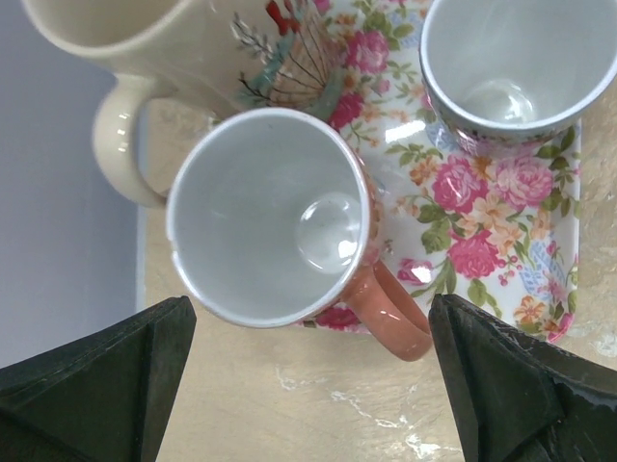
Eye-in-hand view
Q: What is the true 3D distance from the spot at (302,61) to the spot at (414,52) (cm)? Round it.
A: 8 centimeters
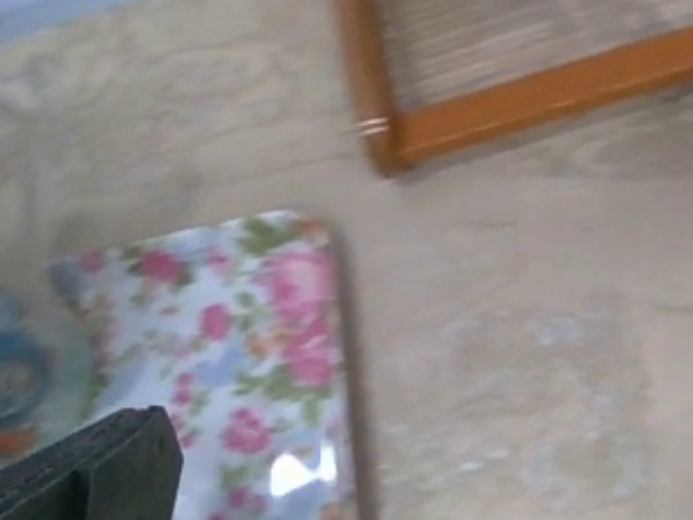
Q: What is the true 3D distance from the spot at (655,319) to the spot at (79,93) (cm)? Round it.
A: 30 centimeters
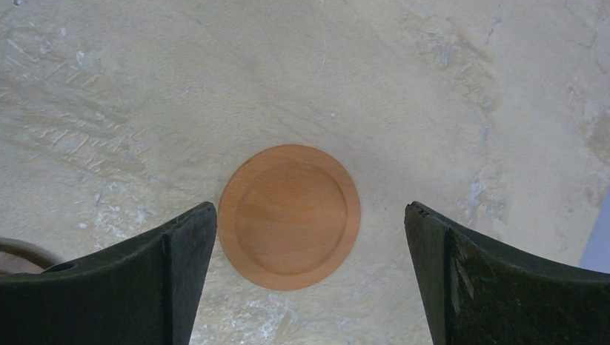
Q: What is the true 3D distance from the spot at (118,94) to the spot at (482,215) (cm)? Round it.
A: 26 centimeters
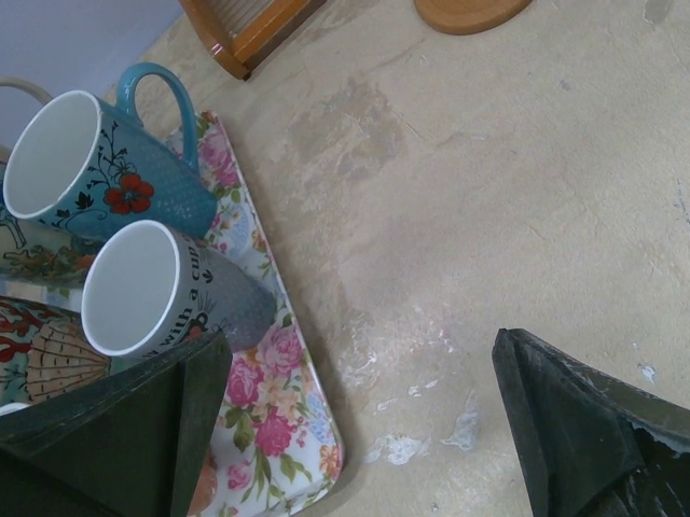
Q: What is the true 3D distance from the spot at (149,327) to the spot at (689,95) (cm)? Round it.
A: 30 centimeters
